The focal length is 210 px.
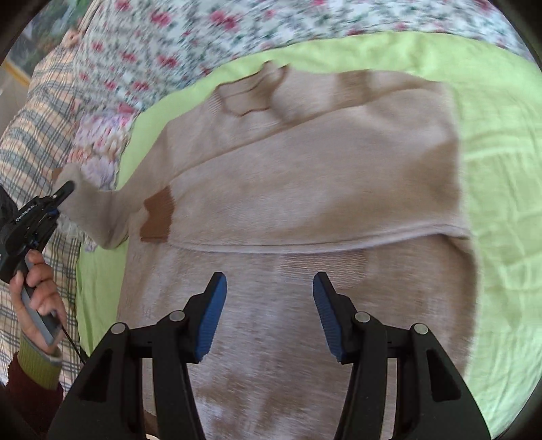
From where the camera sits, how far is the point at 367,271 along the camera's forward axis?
0.498ft

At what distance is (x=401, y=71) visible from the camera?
0.530ft

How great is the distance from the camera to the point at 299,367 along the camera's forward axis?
14.6 centimetres

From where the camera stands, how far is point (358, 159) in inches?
6.50

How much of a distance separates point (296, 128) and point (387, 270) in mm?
168

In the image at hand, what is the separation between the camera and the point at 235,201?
0.237m

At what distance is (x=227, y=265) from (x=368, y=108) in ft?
0.728

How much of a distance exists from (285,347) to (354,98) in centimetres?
26.7

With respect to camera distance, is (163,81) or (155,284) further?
(163,81)

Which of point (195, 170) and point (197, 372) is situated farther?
point (195, 170)

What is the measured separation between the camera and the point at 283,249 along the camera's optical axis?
19.5cm

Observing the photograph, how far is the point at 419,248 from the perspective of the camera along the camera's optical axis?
13.3 cm

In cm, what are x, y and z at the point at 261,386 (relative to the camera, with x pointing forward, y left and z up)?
(15.2, 0.7, -15.5)

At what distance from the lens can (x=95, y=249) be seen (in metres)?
0.413

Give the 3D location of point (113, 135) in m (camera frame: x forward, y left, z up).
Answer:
(0.441, 0.456, 0.256)

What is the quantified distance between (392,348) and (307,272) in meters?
0.119

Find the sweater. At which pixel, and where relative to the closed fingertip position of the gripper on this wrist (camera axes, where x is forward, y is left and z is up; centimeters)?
[305, 176], offset (6.6, -3.3, 8.2)

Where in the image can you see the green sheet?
[501,169]

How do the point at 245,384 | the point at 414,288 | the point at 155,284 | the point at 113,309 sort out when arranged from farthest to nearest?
the point at 113,309
the point at 155,284
the point at 245,384
the point at 414,288
